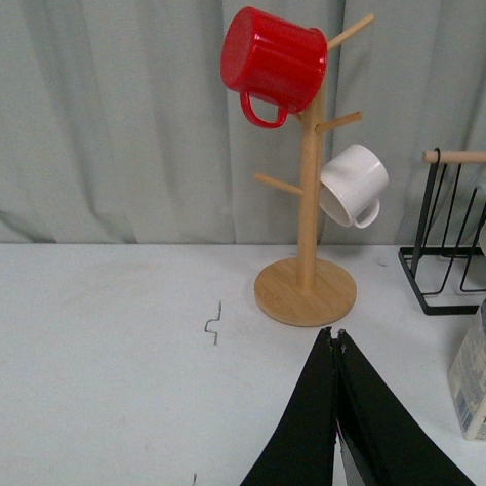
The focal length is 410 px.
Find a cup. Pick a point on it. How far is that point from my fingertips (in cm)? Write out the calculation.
Where the fingertips would meet: pixel (324, 332), depth: about 10.2 cm
Cup: pixel (355, 177), depth: about 43.9 cm
Ahead = object depth - fingertip depth = 43.9 - 10.2 = 33.7 cm
Right of the fingertips: about 6.3 cm
Down from the fingertips: about -9.5 cm
Total distance = sqrt(ahead^2 + right^2 + down^2) = sqrt(33.7^2 + 6.3^2 + (-9.5)^2) = 35.6 cm
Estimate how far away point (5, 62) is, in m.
0.43
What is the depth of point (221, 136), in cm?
50.0
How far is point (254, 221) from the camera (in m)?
0.58
